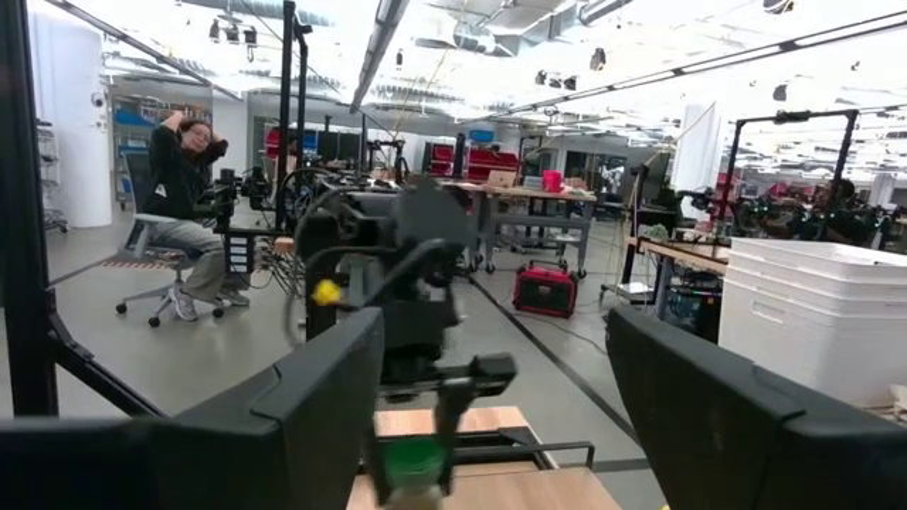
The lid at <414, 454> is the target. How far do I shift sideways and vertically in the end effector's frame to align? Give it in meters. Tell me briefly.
Move 0.037 meters to the left and 0.195 meters down.

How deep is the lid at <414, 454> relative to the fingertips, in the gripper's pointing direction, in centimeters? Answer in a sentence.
The approach-axis offset between the TCP and the lid at <414, 454> is 16.0 centimeters.

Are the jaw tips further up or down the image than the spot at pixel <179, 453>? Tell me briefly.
The jaw tips are further up in the image.

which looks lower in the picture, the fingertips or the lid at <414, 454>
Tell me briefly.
The lid at <414, 454> is lower in the picture.

